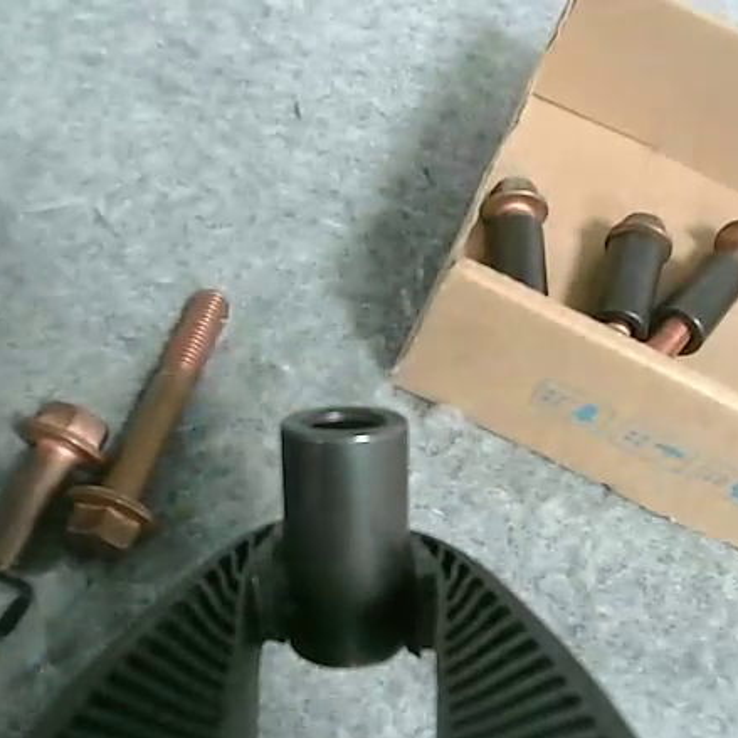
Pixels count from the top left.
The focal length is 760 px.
how big is the sleeve lengthwise
(Unit: cm) Digits only.
=> 4.0
Ignore everything else; how wide is the sleeve? (Unit: cm) Digits only.
=> 2.0
How far away does the cardboard box sit from the point where this was shot? (Unit: cm) Digits only.
=> 18.1
